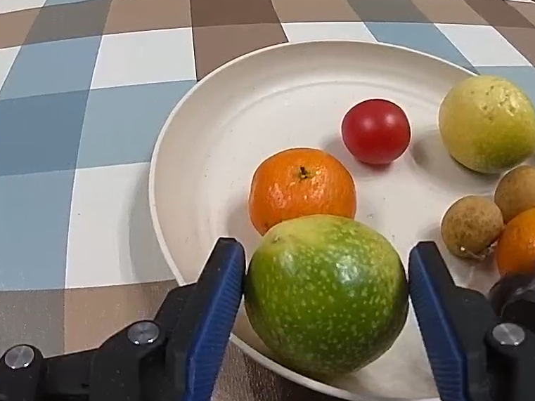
Can I get the width of the tomato at (375, 127)?
Answer:
around 1.2 in
Quick check: how far is the tomato at (375, 127) from the white plate at (289, 95)?
Answer:
around 2.4 in
Which lies at a shorter distance from the camera: the white plate or the green fruit at (324, 282)?
Answer:
the green fruit
